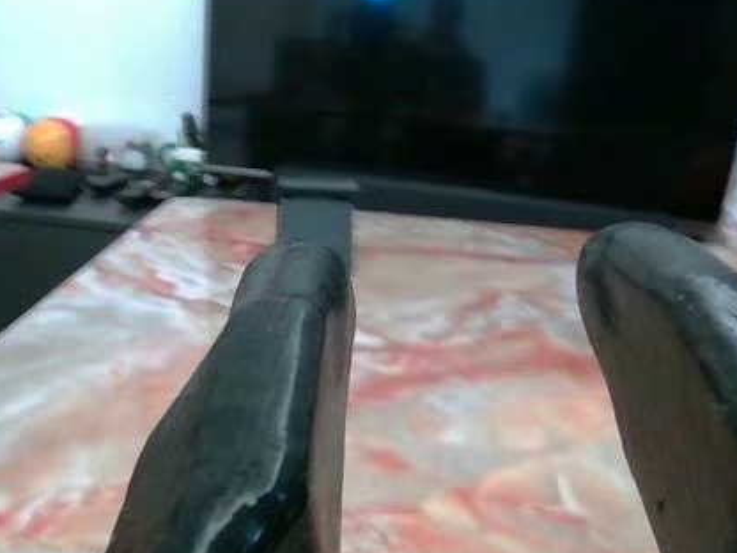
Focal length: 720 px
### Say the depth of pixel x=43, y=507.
312 millimeters

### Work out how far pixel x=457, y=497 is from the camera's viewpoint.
342 millimeters

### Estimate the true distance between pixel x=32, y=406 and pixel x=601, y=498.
302 millimeters

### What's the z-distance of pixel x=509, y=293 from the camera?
625 millimeters

